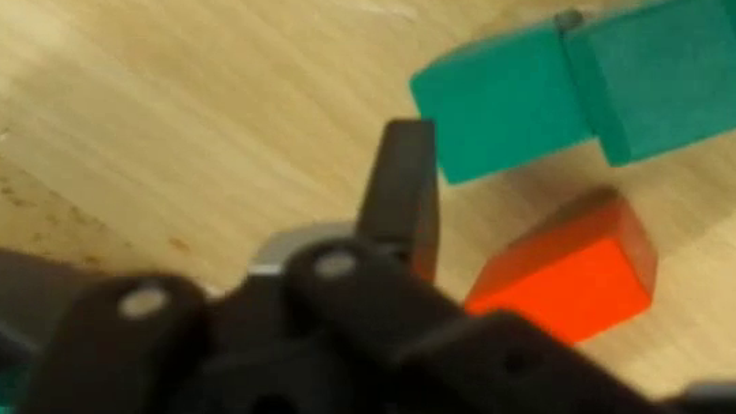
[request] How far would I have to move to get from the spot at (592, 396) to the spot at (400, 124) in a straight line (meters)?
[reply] Looks like 0.075 meters.
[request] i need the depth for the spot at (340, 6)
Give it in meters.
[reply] Roughly 0.234 meters from the viewpoint.
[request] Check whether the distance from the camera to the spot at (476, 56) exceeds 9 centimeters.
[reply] Yep.
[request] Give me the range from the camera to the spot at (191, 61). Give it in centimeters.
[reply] 25.0 centimeters from the camera.
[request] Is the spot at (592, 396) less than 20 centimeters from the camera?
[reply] Yep.
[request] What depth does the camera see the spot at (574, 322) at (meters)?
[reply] 0.207 meters, roughly.
